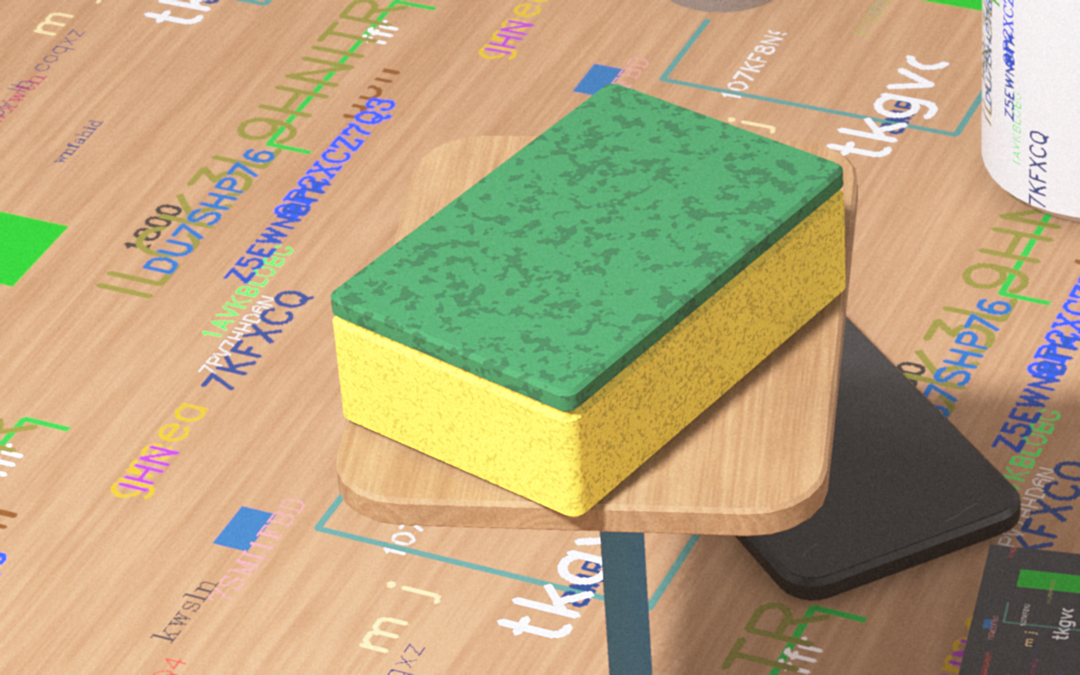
Is the sponge at x=591, y=296 more in the foreground than the surface at x=1044, y=173?
Yes.

Along the viewing direction, how far away is the surface at x=564, y=174?
0.926 m.

How far is it from the surface at x=942, y=304 over to the surface at x=947, y=443?
0.082 m.

Check which of the surface at x=595, y=143 and the surface at x=947, y=443 is farther from the camera.
The surface at x=947, y=443.

Is the surface at x=458, y=251 more remote from the camera than the surface at x=942, y=304?
No.

What's the z-distance of the surface at x=1027, y=340 from the camera?
1.204 m.

